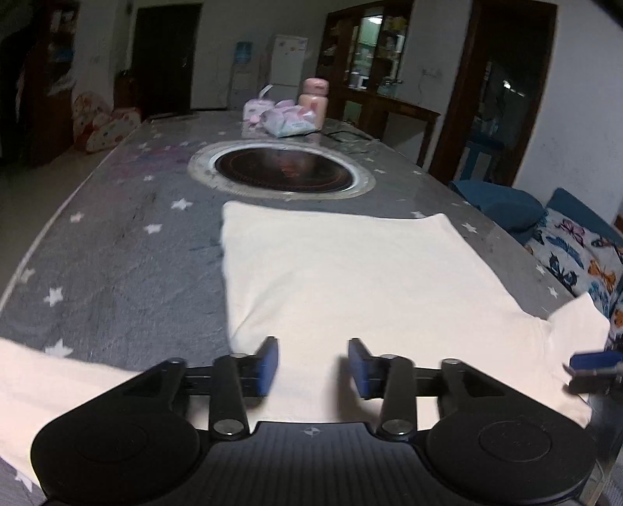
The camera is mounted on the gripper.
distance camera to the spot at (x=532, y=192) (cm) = 147.4
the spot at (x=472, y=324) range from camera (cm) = 22.0
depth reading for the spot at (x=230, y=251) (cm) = 23.7
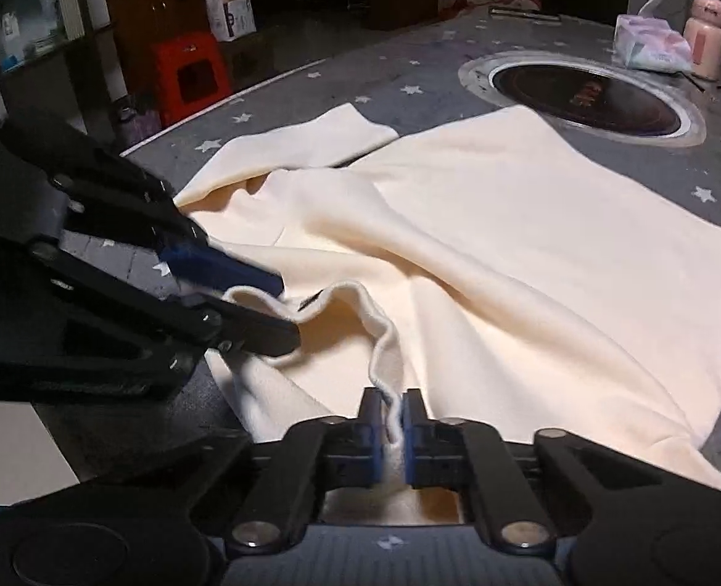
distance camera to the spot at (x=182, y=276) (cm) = 17.9
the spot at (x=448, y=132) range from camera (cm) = 34.3
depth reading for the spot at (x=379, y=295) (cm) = 20.8
